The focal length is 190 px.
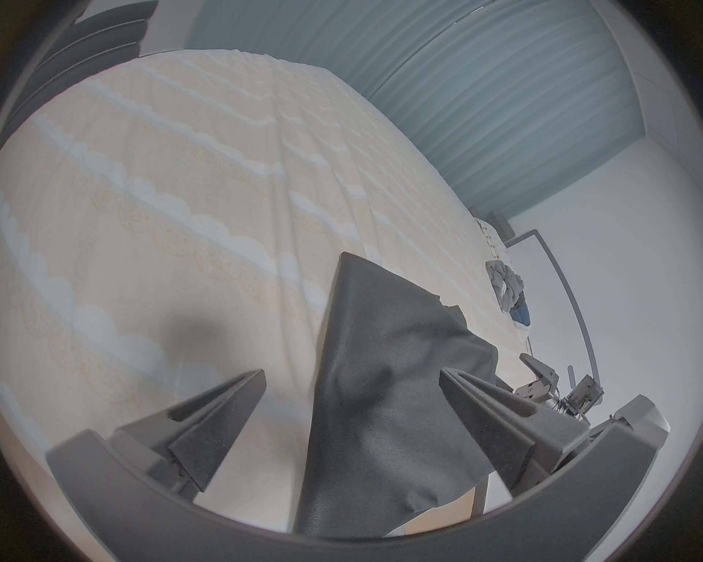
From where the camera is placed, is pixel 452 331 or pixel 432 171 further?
pixel 432 171

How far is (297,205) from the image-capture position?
14.6 cm

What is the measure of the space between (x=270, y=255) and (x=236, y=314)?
1.70 inches

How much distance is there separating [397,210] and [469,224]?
2.827ft

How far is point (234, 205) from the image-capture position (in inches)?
4.33

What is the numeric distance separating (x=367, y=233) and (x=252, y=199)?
11.7 centimetres

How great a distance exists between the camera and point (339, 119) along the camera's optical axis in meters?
0.318

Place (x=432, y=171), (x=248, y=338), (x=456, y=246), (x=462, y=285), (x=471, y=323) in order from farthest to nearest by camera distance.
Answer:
1. (x=432, y=171)
2. (x=456, y=246)
3. (x=462, y=285)
4. (x=471, y=323)
5. (x=248, y=338)

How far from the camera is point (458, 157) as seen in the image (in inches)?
48.28

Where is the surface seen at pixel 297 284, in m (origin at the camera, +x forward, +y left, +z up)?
(0.120, 0.034, -0.002)

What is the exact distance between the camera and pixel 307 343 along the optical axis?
10.8cm

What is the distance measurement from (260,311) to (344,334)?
0.181 ft

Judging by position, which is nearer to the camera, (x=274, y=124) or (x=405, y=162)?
(x=274, y=124)

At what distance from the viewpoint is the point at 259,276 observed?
0.345ft

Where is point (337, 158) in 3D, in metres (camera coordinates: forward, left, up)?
(0.224, 0.017, 0.162)

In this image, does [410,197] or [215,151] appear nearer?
[215,151]

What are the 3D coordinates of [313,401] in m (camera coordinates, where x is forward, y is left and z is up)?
(0.095, 0.021, -0.068)

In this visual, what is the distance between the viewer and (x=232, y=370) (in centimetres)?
7.7

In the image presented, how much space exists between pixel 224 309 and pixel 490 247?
1.556 m

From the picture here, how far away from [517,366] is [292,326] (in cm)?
89.3

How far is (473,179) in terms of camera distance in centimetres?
134.5

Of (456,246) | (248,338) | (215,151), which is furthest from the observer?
(456,246)

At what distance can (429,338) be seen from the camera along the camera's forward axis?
178 mm
